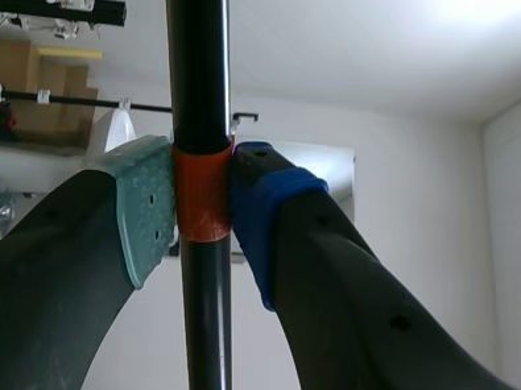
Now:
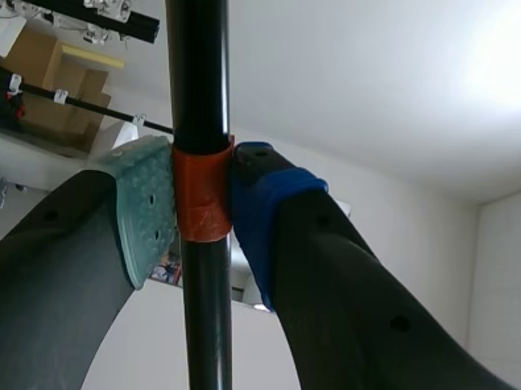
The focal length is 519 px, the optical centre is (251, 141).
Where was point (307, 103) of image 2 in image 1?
[290, 56]
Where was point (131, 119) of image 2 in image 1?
[117, 104]
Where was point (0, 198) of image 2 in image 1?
[10, 208]
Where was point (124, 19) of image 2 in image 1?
[89, 7]
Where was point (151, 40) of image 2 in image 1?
[120, 23]
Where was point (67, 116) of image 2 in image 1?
[58, 116]
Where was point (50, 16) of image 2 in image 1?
[17, 19]
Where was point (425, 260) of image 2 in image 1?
[436, 188]
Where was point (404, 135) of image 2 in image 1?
[392, 69]
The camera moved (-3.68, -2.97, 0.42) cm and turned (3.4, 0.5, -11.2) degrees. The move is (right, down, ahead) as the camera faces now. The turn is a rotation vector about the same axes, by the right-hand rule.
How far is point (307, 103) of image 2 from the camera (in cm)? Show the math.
Same point in image 1: (290, 56)
Lens distortion: small
Corrected for the turn = (290, 56) rotated by (-3.4, -0.5, 11.2) degrees = (298, 96)
Shift in x = 298 - 307 = -9 px, too small to triangulate
Depth ≈ 219.9 cm
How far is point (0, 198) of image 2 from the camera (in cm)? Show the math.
Same point in image 1: (10, 208)
Lens distortion: small
Corrected for the turn = (10, 208) rotated by (-3.4, -0.5, 11.2) degrees = (-9, 190)
Shift in x = -9 - 0 = -9 px, too small to triangulate
Depth ≈ 206.5 cm
